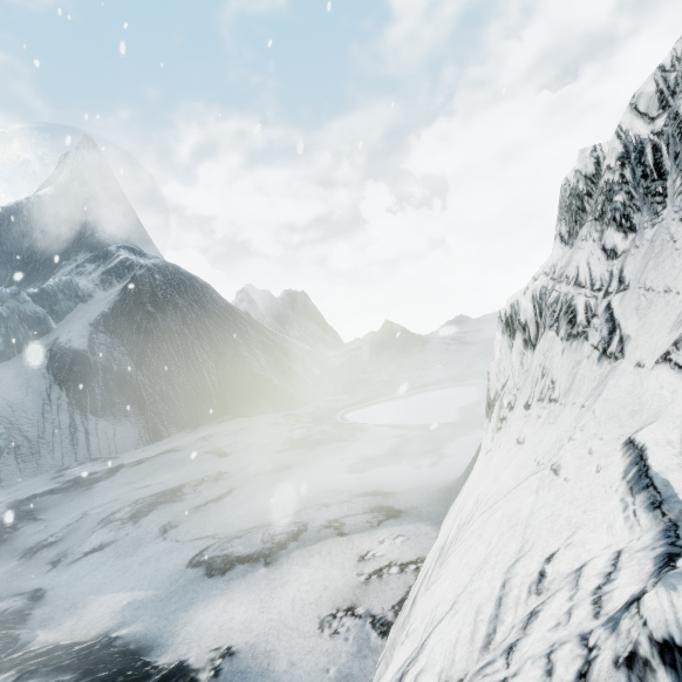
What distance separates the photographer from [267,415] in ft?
51.3

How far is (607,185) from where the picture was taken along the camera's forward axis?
2778 mm

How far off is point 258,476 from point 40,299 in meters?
21.8

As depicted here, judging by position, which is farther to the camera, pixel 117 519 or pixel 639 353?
pixel 117 519

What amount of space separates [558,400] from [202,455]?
1136 centimetres

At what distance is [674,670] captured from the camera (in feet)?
2.69

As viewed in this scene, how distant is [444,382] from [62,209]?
41.4 metres

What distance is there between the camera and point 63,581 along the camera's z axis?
17.1 feet

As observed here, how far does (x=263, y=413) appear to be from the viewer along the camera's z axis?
18.8 metres

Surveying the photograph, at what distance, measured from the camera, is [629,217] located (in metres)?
2.55

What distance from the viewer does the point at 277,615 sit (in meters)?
3.42

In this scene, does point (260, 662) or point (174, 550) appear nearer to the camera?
point (260, 662)

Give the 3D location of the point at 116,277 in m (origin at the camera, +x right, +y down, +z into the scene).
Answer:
(-15.74, -4.47, 26.92)

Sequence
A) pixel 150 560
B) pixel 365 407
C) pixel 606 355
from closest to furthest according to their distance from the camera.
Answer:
pixel 606 355 < pixel 150 560 < pixel 365 407

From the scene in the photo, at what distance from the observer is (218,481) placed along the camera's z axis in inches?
325

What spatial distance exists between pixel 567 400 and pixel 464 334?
3057 cm

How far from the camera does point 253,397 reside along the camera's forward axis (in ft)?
64.1

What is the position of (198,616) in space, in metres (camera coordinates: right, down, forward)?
(-1.40, 2.72, 3.76)

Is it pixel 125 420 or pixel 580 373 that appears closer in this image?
pixel 580 373

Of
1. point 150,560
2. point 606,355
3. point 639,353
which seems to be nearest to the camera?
point 639,353

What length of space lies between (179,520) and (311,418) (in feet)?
23.3

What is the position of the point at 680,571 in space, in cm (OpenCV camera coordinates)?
(87, 59, 93)

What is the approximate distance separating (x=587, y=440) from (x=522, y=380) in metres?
1.17
